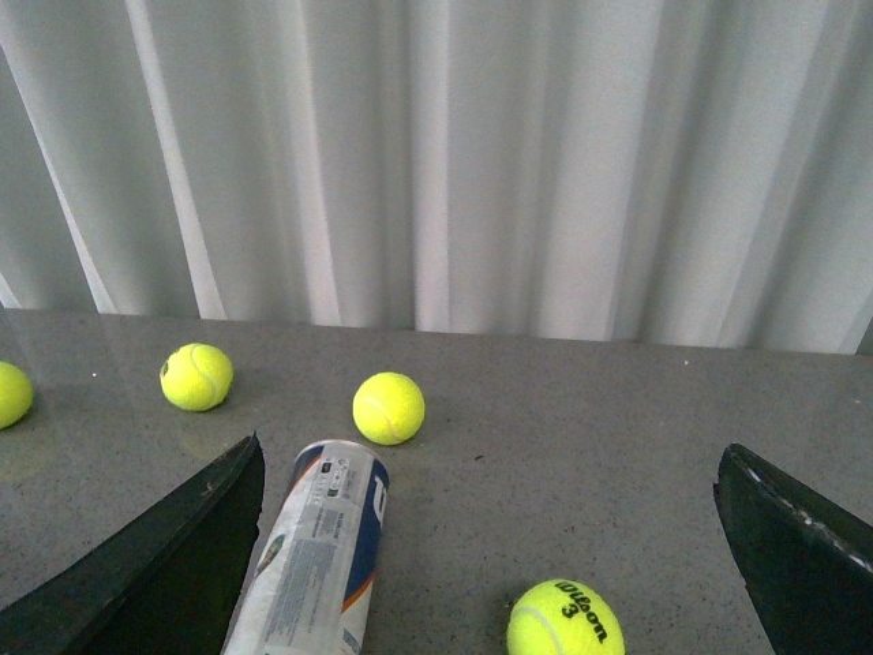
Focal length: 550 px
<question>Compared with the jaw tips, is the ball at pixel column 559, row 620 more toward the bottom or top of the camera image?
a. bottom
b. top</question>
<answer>a. bottom</answer>
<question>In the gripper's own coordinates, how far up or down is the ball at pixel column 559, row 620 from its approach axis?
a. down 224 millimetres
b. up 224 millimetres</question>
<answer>a. down 224 millimetres</answer>
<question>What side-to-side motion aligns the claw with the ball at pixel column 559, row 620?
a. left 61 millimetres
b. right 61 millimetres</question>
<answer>b. right 61 millimetres</answer>
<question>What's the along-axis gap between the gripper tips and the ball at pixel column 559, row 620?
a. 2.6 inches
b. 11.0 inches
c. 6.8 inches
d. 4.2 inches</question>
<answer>d. 4.2 inches</answer>
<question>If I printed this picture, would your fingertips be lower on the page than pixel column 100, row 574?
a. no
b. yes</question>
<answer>a. no</answer>
